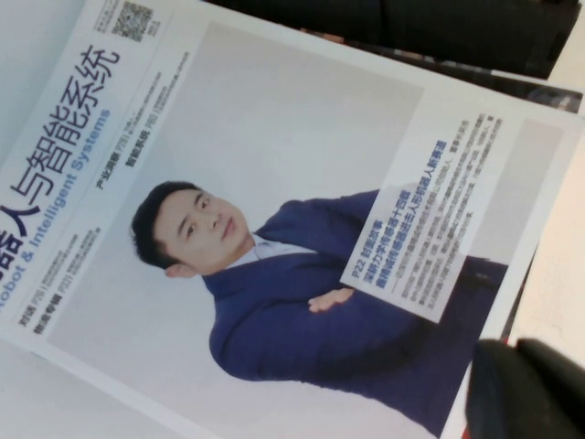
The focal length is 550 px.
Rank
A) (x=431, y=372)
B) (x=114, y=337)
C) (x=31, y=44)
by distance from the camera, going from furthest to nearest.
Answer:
1. (x=31, y=44)
2. (x=114, y=337)
3. (x=431, y=372)

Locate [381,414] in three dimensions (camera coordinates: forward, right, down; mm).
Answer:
(254, 43, 83)

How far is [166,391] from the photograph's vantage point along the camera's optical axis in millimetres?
278

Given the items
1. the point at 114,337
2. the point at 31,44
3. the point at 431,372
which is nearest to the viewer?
the point at 431,372

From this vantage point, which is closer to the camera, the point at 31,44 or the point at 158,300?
the point at 158,300

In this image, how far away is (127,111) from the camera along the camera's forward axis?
0.323m

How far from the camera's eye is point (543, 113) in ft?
0.884

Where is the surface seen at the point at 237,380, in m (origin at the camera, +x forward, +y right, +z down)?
(0.272, -0.025, 0.072)

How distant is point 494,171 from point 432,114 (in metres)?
0.042

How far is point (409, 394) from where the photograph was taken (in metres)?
0.254

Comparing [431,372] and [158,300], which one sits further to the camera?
[158,300]

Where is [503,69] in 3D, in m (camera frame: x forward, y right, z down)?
(0.286, 0.111, -0.085)

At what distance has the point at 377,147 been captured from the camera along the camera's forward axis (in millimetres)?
286

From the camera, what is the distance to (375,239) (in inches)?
10.83

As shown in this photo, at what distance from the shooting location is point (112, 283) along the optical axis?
0.977 feet

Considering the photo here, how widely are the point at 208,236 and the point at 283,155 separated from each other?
0.059 m

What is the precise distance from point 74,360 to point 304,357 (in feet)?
0.405

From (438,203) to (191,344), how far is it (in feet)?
0.469

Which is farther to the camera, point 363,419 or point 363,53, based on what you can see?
point 363,53

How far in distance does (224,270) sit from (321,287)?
52mm

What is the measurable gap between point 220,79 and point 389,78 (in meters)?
0.095

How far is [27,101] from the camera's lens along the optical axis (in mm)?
339

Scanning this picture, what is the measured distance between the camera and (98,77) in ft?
1.088
